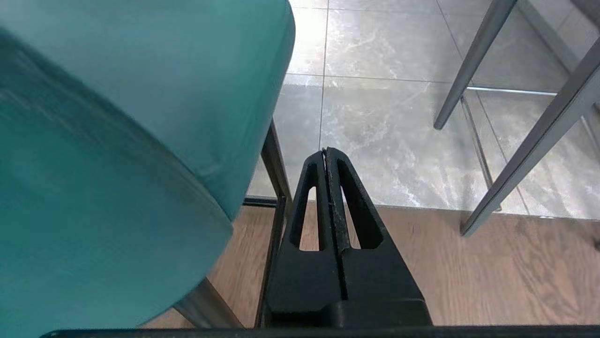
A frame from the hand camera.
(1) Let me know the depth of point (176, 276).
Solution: 173 mm.
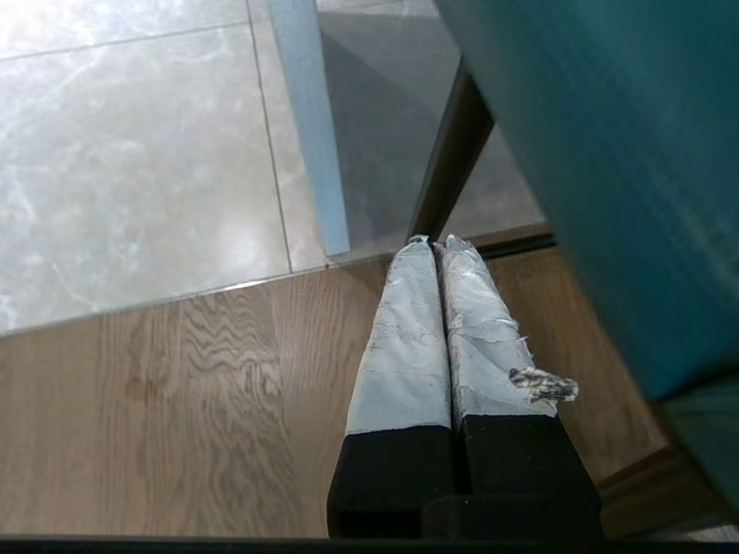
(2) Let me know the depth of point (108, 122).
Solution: 973 mm.
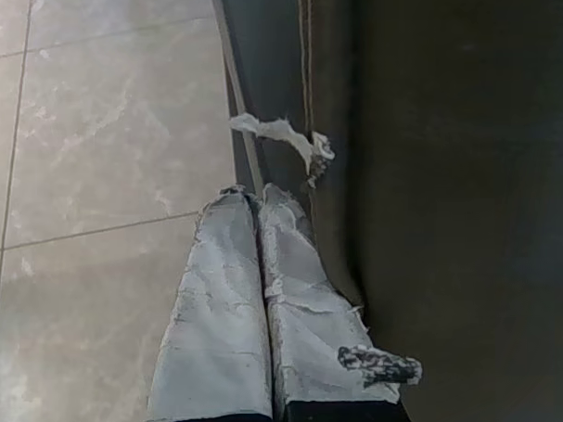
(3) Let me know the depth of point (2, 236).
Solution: 1044 mm.
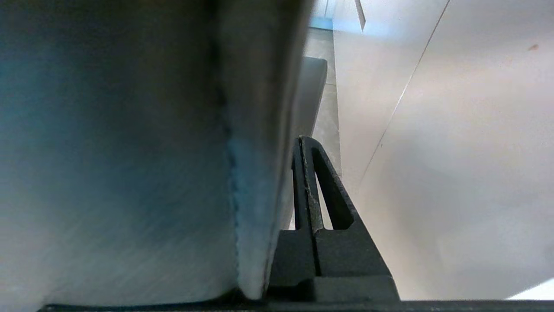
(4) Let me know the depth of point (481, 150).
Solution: 312 mm.
